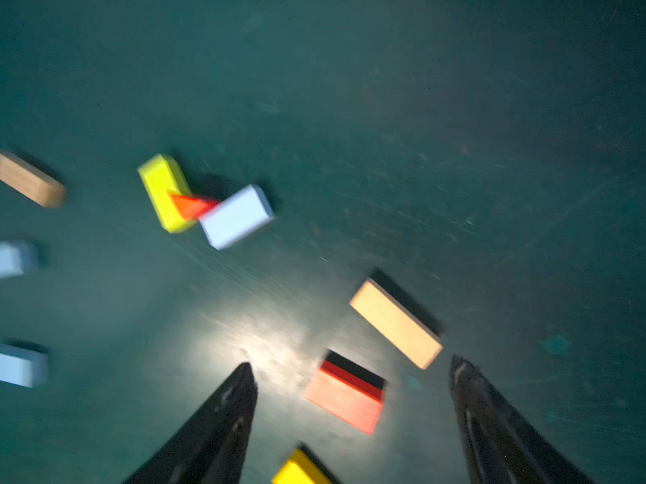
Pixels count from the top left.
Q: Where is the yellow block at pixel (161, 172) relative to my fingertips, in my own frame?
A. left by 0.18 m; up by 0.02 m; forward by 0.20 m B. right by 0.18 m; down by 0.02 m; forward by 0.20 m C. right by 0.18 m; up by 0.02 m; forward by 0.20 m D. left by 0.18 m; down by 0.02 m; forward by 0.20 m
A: A
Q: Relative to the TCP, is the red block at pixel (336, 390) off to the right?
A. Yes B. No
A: B
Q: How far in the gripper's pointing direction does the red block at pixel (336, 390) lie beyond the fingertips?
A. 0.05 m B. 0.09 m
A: B
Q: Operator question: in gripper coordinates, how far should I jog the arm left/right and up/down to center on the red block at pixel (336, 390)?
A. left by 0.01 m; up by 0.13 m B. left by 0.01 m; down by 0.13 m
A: B
